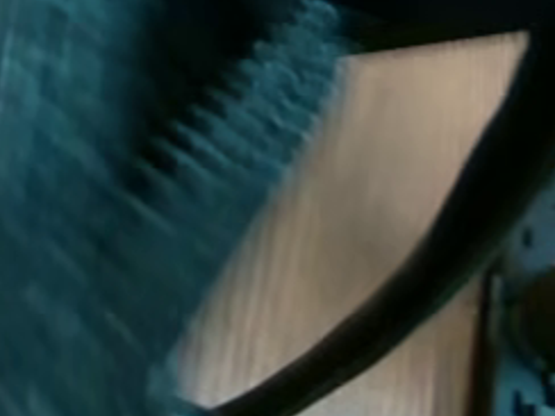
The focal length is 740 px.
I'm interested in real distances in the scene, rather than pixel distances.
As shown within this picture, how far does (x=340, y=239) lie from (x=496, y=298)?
99mm

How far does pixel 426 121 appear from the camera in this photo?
564 millimetres

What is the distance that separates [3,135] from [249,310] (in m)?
0.394

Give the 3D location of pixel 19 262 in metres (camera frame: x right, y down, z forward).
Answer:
(-0.019, 0.004, 0.052)

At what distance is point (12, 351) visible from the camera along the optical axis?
52mm

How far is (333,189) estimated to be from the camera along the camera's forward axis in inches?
19.75

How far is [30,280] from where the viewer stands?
0.172 ft

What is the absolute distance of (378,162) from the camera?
1.737 ft

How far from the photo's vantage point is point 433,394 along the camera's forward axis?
1.553 feet

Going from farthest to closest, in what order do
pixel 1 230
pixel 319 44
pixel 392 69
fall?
1. pixel 392 69
2. pixel 319 44
3. pixel 1 230

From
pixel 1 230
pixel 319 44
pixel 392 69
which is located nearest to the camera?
pixel 1 230

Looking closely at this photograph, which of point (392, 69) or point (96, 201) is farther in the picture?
point (392, 69)

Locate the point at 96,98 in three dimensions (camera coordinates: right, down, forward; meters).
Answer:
(-0.015, -0.009, 0.059)

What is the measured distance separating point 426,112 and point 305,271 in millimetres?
173

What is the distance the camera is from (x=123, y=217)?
61 mm

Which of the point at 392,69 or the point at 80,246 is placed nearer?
the point at 80,246

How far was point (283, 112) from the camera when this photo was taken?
0.280ft

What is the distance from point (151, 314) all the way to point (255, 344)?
37.8cm

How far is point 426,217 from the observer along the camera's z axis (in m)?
0.527

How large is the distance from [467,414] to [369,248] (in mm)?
109

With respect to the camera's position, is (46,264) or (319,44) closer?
(46,264)

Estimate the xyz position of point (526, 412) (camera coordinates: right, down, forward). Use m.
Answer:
(0.134, 0.113, 0.466)

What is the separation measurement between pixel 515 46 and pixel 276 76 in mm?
598
